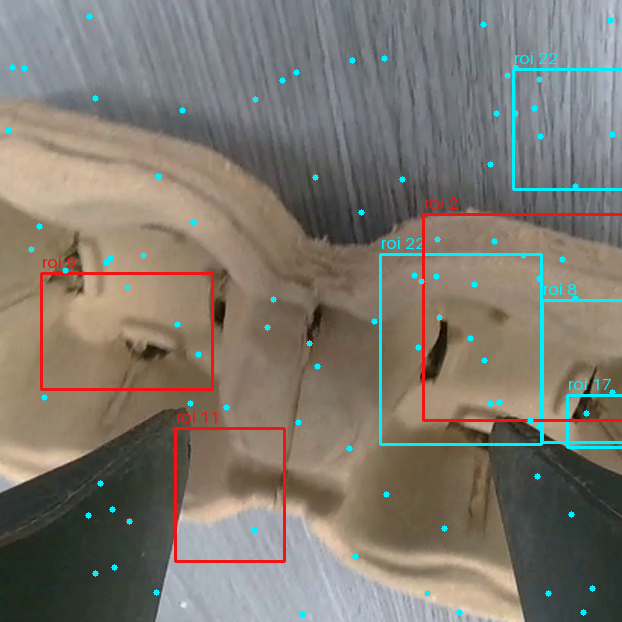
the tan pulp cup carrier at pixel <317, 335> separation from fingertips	3 centimetres
